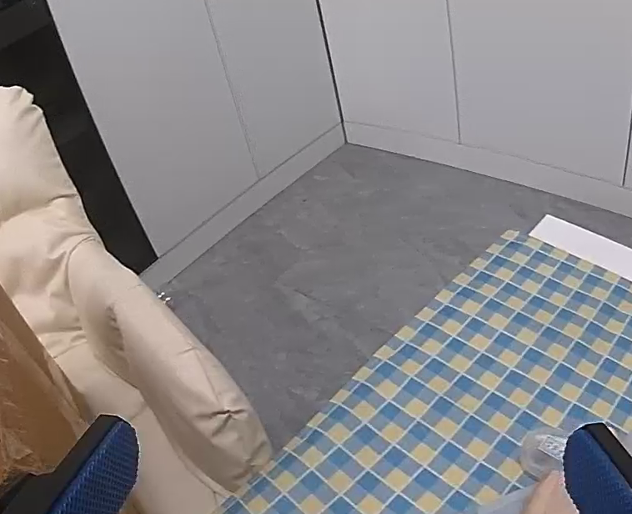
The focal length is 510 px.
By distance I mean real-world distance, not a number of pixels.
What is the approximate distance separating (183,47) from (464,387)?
3.462 feet

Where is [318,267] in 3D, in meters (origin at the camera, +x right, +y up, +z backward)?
(0.007, -0.025, -1.234)

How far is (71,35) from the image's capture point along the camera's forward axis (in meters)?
0.914

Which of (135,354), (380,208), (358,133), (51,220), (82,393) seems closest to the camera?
(135,354)

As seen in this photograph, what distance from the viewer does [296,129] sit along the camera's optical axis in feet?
4.920

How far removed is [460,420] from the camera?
1.175ft

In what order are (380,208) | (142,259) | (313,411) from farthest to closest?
(380,208) → (142,259) → (313,411)

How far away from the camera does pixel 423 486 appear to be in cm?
32.5

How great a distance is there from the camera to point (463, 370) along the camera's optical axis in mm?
391

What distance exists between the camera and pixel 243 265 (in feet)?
4.284

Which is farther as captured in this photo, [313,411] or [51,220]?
[313,411]

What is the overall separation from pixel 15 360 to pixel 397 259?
985 mm

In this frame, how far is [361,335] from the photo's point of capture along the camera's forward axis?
1.046 metres

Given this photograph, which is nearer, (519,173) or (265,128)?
(519,173)

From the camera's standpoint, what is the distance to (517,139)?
1.233 meters

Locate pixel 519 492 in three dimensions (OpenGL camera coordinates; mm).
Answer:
(129, -151, -287)

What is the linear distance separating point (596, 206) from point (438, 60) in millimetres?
558

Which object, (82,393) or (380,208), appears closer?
(82,393)

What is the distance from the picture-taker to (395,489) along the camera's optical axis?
1.079 feet

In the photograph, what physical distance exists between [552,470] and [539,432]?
0.107 ft

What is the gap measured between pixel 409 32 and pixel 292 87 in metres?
0.376

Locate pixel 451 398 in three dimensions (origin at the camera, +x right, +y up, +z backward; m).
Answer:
(0.103, -0.108, -0.375)

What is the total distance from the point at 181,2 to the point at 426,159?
2.723 ft
